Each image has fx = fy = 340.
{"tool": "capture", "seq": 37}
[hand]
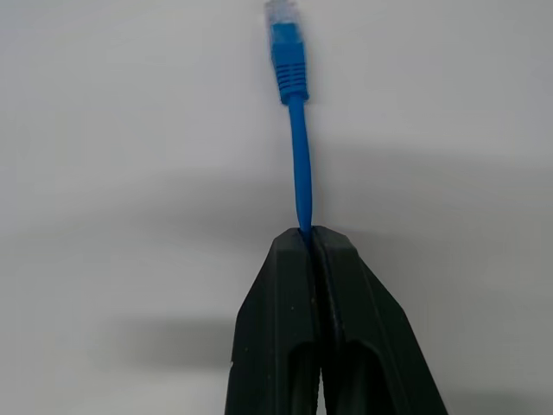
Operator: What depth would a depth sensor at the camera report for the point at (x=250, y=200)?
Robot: 11.4 centimetres
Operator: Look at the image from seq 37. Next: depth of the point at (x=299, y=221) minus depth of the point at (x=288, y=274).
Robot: 2.4 centimetres
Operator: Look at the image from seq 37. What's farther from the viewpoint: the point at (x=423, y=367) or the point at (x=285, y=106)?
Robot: The point at (x=285, y=106)
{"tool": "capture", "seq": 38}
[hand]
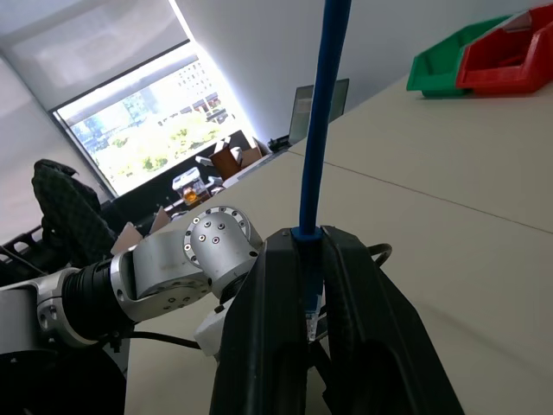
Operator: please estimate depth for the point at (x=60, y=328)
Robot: 24.3 centimetres
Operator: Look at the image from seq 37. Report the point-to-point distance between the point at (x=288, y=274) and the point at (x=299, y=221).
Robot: 2.6 centimetres
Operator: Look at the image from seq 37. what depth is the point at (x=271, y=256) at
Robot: 7.7 centimetres
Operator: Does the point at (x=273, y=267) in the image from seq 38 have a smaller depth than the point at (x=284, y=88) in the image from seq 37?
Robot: Yes
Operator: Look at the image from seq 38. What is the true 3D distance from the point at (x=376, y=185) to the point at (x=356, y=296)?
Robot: 40.8 centimetres
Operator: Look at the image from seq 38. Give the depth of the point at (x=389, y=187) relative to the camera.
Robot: 43.4 centimetres
